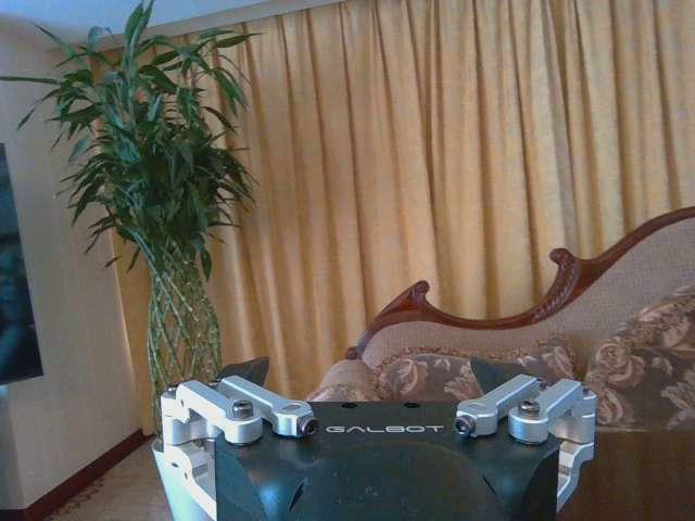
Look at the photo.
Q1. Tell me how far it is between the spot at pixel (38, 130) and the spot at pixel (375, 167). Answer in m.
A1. Approximately 1.73m.

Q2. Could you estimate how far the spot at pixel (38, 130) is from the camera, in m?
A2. Approximately 2.14m.

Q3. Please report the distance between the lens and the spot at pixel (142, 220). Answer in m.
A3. Approximately 1.69m.

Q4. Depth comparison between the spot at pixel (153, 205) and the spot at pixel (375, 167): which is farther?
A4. The spot at pixel (375, 167).

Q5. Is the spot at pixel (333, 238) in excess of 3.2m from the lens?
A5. No.

